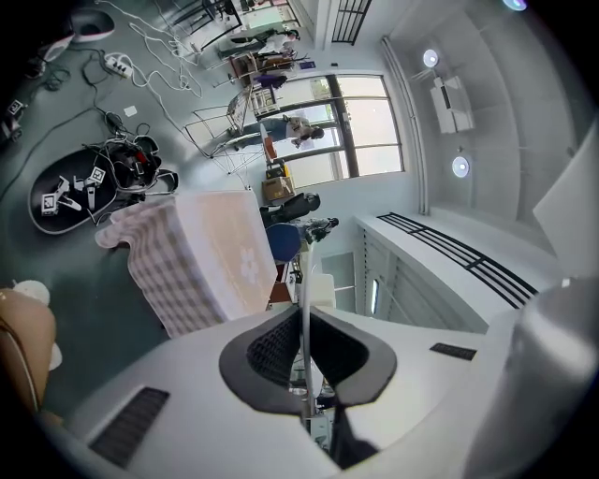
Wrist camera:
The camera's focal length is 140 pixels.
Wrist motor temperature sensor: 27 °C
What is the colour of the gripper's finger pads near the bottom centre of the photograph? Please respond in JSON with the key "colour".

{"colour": "black"}

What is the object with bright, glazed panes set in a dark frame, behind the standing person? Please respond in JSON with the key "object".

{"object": "window"}

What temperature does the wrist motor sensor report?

The wrist motor sensor reports a temperature of 27 °C.

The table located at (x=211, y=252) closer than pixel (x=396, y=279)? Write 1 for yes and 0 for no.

1

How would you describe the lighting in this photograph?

Bright, with daylight and ceiling lights

